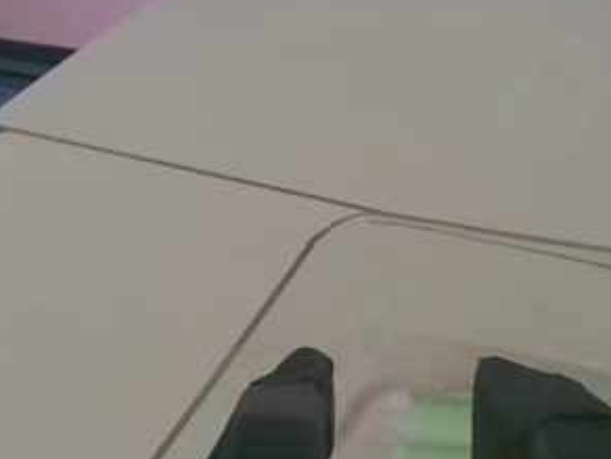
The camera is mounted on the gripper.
depth to the spot at pixel 358,185: 12.9 inches
depth reading for the spot at pixel 237,149: 14.5 inches
the spot at pixel 335,202 distance from viewpoint: 12.6 inches
the spot at pixel 141,376 observed depth: 10.4 inches
the spot at pixel 547,453/the spot at pixel 111,430 closer to camera: the spot at pixel 547,453
camera-to-spot at pixel 191,428 distance: 9.4 inches
the spot at pixel 358,185 distance from the spot at pixel 111,430: 5.4 inches
